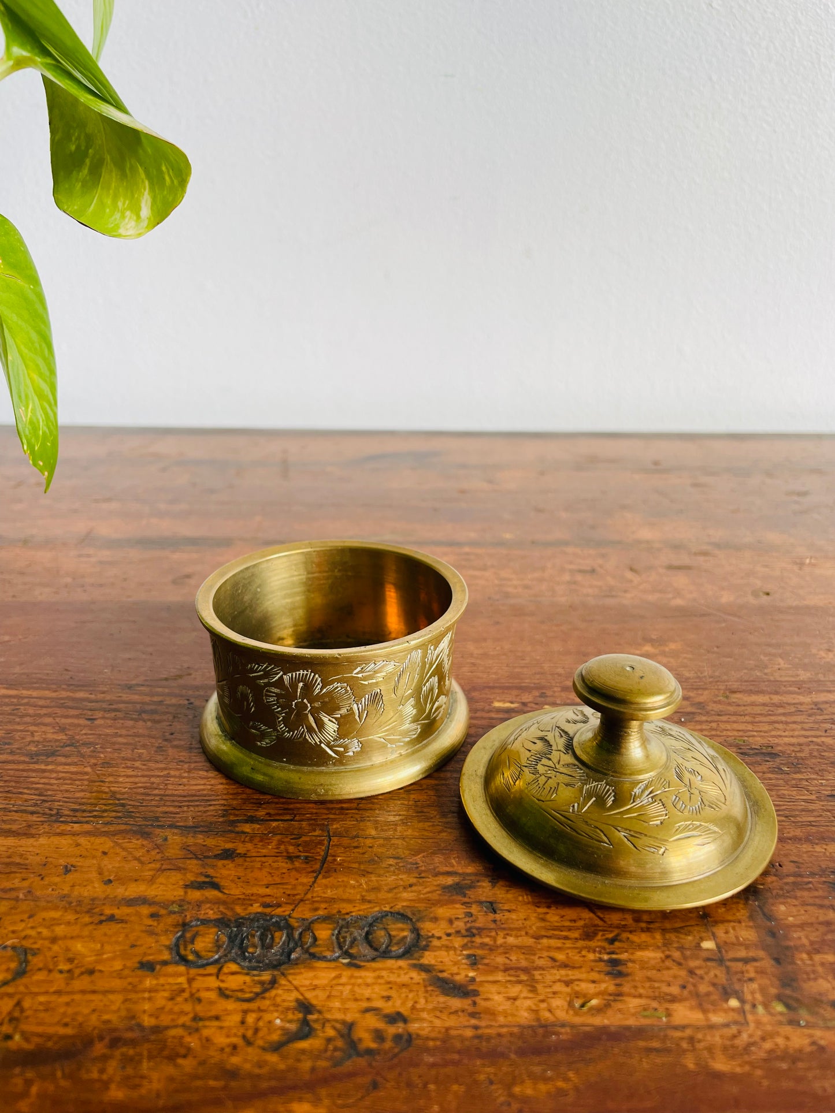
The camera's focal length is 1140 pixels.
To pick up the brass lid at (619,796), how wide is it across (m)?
~0.083 meters
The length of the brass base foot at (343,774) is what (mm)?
~71 millimeters
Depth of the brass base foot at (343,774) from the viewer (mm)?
~327 millimeters
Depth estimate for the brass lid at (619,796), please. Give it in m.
~0.297 meters
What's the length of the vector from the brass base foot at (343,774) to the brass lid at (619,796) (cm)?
~8.0 centimeters
